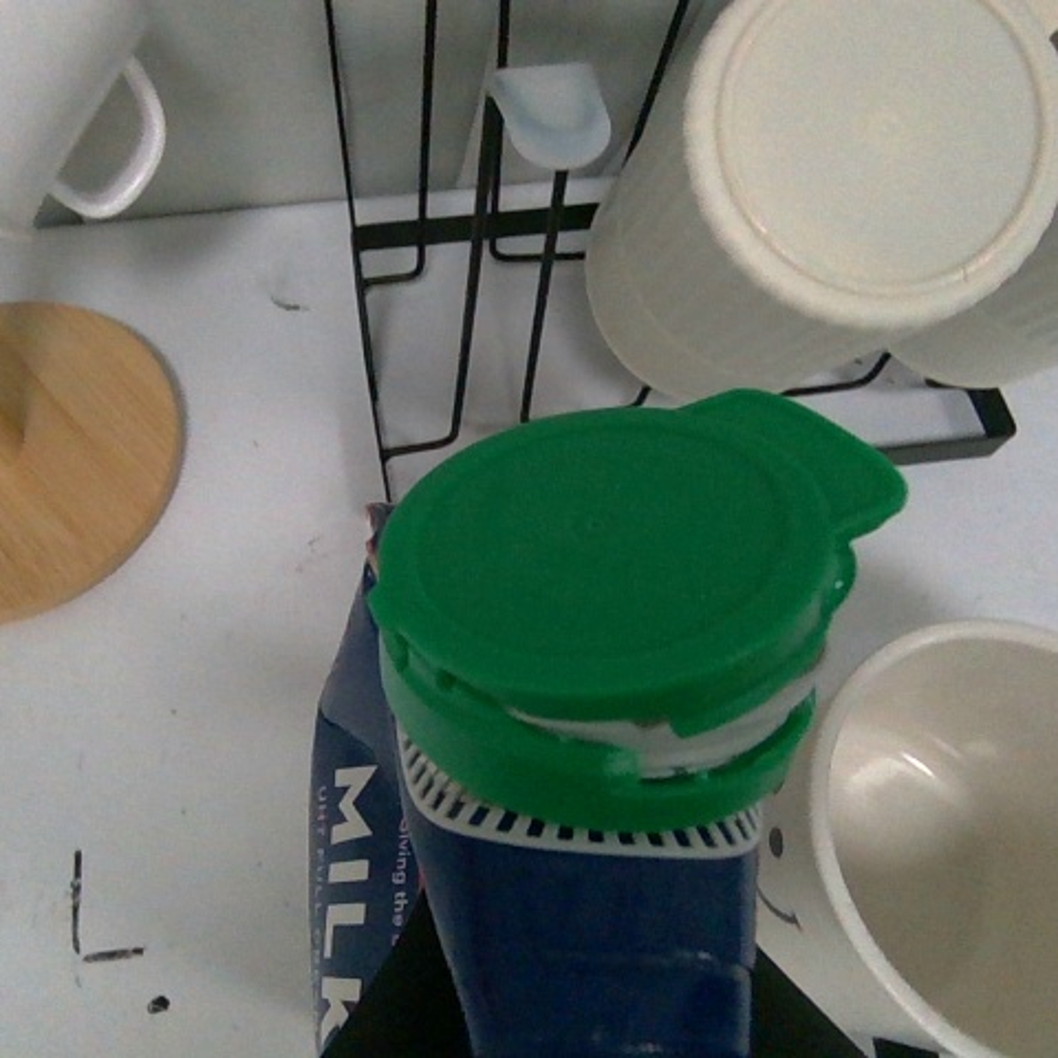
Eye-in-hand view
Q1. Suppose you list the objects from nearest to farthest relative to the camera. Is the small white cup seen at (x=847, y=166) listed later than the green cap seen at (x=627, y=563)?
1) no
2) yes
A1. 2

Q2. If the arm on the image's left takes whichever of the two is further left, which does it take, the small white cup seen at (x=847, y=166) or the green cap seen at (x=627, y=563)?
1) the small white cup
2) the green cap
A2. 2

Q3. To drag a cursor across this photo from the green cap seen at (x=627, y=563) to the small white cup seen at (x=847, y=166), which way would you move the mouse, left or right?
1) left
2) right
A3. 2

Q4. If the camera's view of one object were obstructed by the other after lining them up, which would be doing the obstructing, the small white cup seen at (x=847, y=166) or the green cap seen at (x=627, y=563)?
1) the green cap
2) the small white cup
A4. 1

